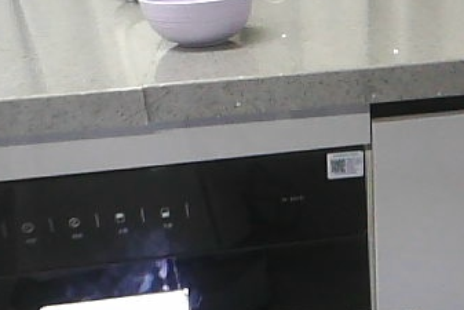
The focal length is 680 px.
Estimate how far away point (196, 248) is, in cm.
76.3
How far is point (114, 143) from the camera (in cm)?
69.8
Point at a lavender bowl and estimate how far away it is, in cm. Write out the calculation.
Position in the image: (194, 15)
Edge pixels: (143, 14), (248, 14)
Span in the image = 248 - 143 = 105 px
Physical span: about 11.6 cm
Depth = focal length * physical span / span in the image = 680 * 11.6 / 105 = 75.1 cm
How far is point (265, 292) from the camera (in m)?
0.800
